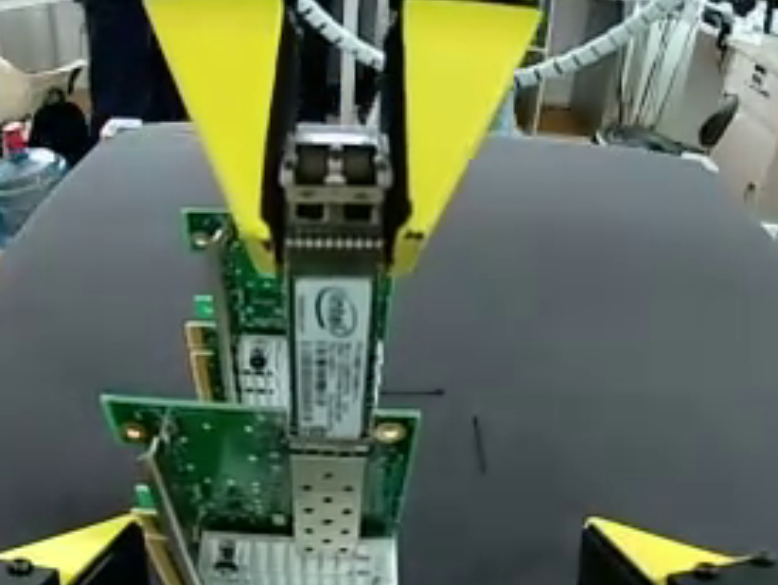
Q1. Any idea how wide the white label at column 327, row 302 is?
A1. 1.3 cm

